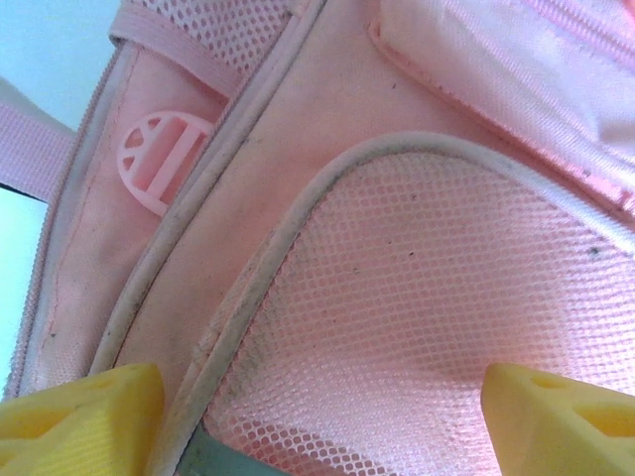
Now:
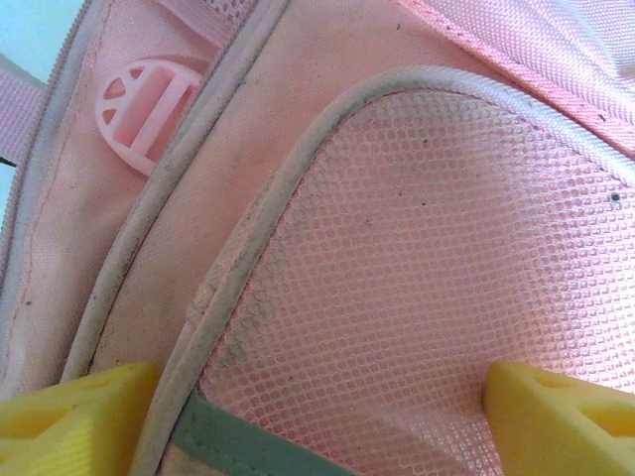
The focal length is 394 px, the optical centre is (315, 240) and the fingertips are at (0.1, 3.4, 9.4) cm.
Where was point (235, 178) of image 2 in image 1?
[239, 226]
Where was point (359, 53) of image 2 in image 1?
[356, 111]
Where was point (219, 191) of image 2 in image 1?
[224, 238]
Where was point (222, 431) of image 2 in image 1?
[223, 465]
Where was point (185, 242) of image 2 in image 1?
[192, 283]
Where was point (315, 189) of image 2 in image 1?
[309, 243]
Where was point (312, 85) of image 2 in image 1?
[310, 142]
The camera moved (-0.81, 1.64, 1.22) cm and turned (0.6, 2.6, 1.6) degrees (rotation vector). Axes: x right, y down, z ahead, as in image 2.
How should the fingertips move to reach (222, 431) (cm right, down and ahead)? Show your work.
Match in image 1: (223, 465)
Lens distortion: small
With the camera's turn undone = (223, 465) rotated by (-0.6, -2.6, -1.6) degrees = (210, 476)
Disparity in y = 476 − 431 = 45 px
Pixels from centre = 476 − 240 = 236 px
Depth = (focal length × move down − pixels from centre × move ahead) / disparity = (394 × 1.64 − 236 × 1.22) / 45 = (646.16 − 287.92) / 45 = 358.24 / 45 = 8.0 cm
Right of the camera = (x − centre x) × depth / focal length = (222 − 315) × 8.0 / 394 = -1.9 cm
Down from the camera = (y − centre y) × depth / focal length = (431 − 240) × 8.0 / 394 = 3.9 cm
Offset = (right, down, depth) − fingertips = (-1.9, 3.9, 8.0) − (0.1, 3.4, 9.4) = (-2.0, 0.5, -1.4) cm
Between the fingers? maybe
